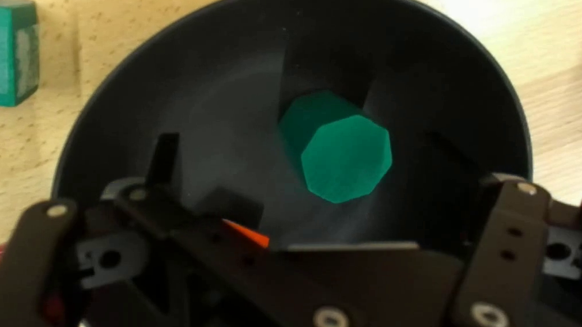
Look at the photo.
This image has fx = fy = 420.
the green many-sided block at (x=337, y=143) observed depth:
165 mm
the green many-sided block at (x=337, y=143) span:
51 mm
the green many-sided block at (x=337, y=143)_width:
36 mm
